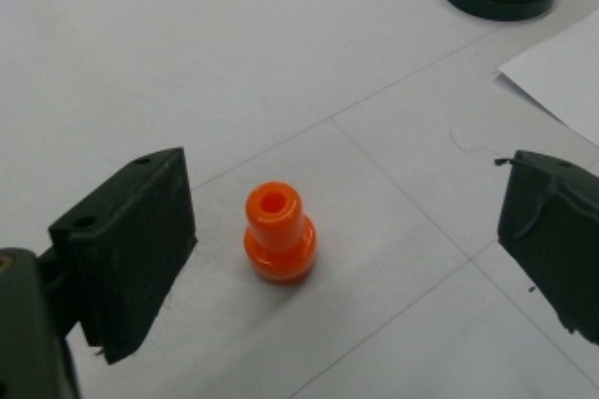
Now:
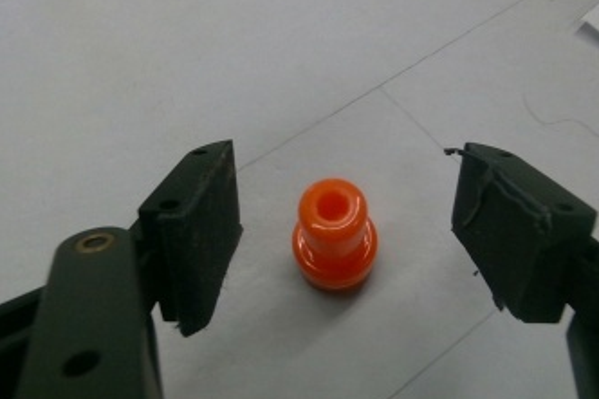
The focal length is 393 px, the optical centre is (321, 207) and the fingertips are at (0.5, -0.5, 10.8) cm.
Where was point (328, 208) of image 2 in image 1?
[269, 204]
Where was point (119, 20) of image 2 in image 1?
[107, 54]
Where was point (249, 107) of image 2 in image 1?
[218, 131]
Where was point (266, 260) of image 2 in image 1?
[222, 258]
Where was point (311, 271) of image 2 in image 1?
[258, 263]
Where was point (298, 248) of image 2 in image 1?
[249, 245]
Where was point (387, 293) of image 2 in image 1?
[325, 285]
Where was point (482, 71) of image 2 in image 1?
[417, 108]
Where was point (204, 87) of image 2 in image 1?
[180, 113]
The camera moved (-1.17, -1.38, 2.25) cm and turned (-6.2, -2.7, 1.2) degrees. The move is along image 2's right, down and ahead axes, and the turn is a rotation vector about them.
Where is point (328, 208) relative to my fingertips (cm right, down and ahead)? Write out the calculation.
Same point in image 1: (269, 204)
Lens distortion: small
Corrected for the turn = (269, 204) rotated by (6.2, 2.7, -1.2) degrees = (287, 162)
Disparity in y = 162 − 208 = -46 px
Pixels from centre = 162 − 207 = -45 px
Depth = (focal length × move down − pixels from centre × move ahead) ÷ disparity = (393 × (-1.38) − (-45) × 2.25) ÷ (-46) = (-542.34 − (-101.25)) ÷ (-46) = -441.09 ÷ (-46) = 9.6 cm
Right of the camera = (x − centre x) × depth ÷ focal length = (328 − 321) × 9.6 ÷ 393 = 0.2 cm
Down from the camera = (y − centre y) × depth ÷ focal length = (208 − 207) × 9.6 ÷ 393 = 0.0 cm
Offset = (right, down, depth) − fingertips = (0.2, 0.0, 9.6) − (0.5, -0.5, 10.8) = (-0.3, 0.5, -1.2) cm
Between the fingers? yes
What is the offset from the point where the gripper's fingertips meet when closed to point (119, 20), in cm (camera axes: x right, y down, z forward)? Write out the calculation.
Same point in image 1: (107, 54)
Lens distortion: small
Corrected for the turn = (107, 54) rotated by (6.2, 2.7, -1.2) degrees = (117, 12)
Disparity in y = 12 − 20 = -8 px, too small to triangulate
Estimated depth ≈ 18.8 cm
Right of the camera ≈ -9.7 cm
Down from the camera ≈ -9.1 cm
Offset = (right, down, depth) − fingertips = (-9.7, -9.1, 18.8) − (0.5, -0.5, 10.8) = (-10.2, -8.6, 8.0) cm
Between the fingers? no
